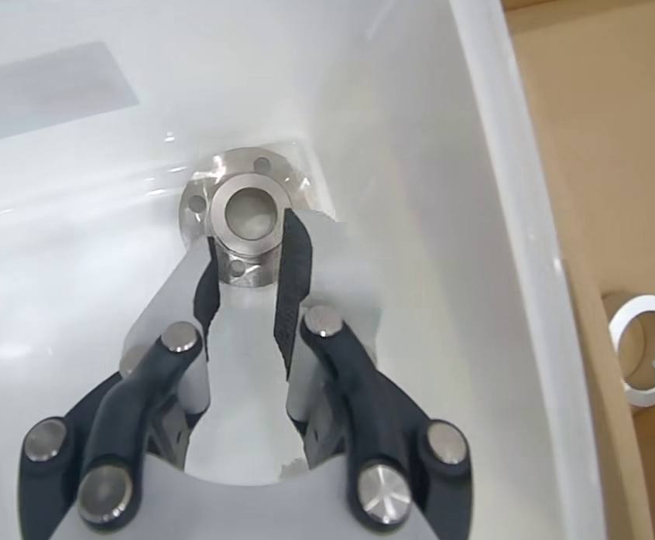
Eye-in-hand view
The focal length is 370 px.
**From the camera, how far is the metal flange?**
Approx. 5.4 inches.

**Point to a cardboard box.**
(631,44)

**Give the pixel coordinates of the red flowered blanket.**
Not in this picture.

